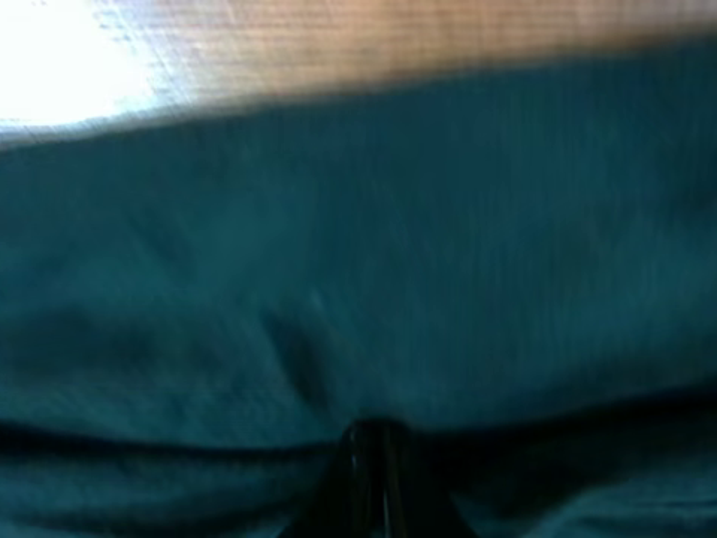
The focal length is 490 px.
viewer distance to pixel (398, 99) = 3.4 in
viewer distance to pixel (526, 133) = 3.4 in
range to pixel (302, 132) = 3.5 in
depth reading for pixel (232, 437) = 4.3 in
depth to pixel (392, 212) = 3.7 in
